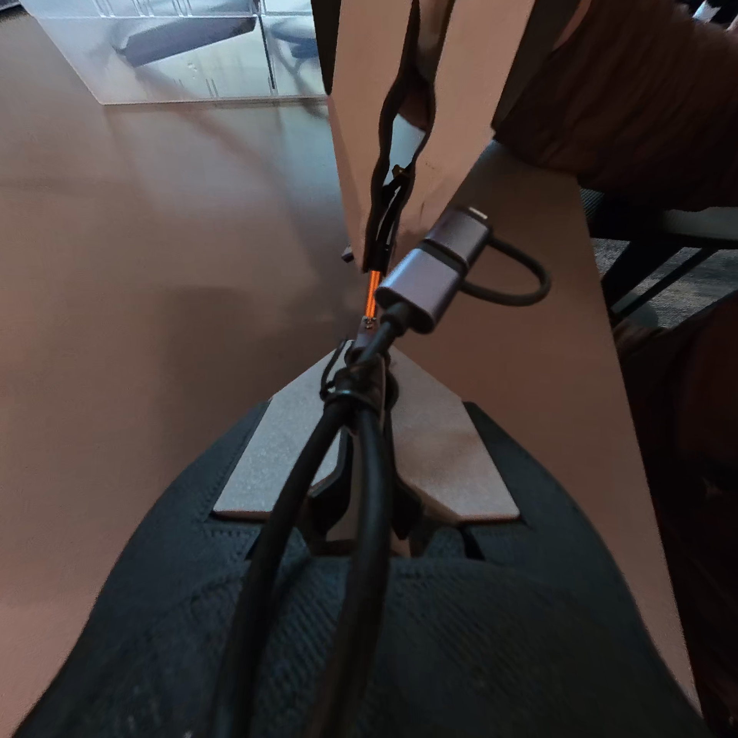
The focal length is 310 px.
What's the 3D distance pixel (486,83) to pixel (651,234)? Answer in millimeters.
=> 330 millimeters
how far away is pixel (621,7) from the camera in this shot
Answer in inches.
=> 6.8 inches
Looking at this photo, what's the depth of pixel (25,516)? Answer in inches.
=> 5.5 inches
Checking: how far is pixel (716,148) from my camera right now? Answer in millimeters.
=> 227 millimeters
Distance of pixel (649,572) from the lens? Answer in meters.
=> 0.145 meters
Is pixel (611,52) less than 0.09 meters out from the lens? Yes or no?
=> No
